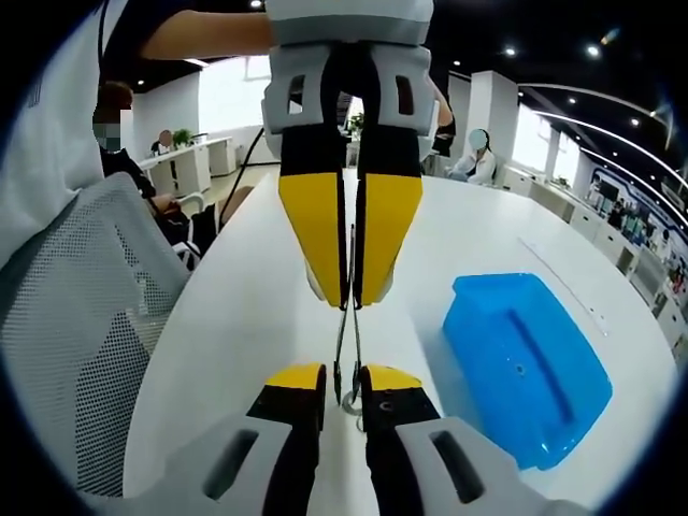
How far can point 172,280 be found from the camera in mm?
207

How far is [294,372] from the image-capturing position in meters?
0.090

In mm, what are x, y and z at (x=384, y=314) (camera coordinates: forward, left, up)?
(205, -35, -48)

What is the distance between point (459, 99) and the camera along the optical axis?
3.273 metres

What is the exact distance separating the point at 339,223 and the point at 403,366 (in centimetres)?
13.6

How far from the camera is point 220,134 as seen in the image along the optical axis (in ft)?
11.699

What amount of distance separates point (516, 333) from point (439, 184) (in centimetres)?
59.3

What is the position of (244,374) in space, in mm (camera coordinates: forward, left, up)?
(141, 75, -83)

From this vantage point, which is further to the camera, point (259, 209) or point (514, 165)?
point (514, 165)

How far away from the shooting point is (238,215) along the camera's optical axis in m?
0.366

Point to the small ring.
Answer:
(349, 403)

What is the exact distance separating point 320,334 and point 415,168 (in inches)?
5.92

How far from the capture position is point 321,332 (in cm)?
18.3

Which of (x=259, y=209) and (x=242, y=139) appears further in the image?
(x=242, y=139)

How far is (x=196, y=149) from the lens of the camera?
241.0 cm

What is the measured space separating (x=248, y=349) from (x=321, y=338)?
6.1 cm

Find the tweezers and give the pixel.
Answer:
[357, 337]

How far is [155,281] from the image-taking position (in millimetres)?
189

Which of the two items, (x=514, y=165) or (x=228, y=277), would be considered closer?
(x=228, y=277)
